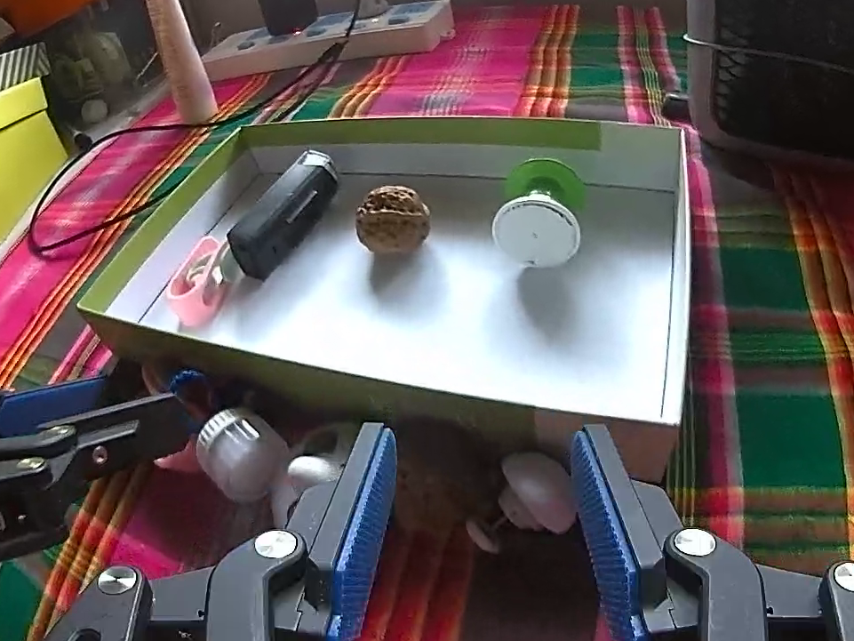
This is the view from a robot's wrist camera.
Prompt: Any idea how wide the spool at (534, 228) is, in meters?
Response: 0.028 m.

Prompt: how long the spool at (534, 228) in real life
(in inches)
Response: 1.8 in.

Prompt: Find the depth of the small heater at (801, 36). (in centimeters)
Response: 19.3 cm.

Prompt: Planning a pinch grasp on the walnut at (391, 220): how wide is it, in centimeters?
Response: 3.1 cm.

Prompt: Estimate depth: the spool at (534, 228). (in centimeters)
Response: 20.4 cm.

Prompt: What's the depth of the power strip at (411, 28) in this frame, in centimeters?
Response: 40.0 cm.

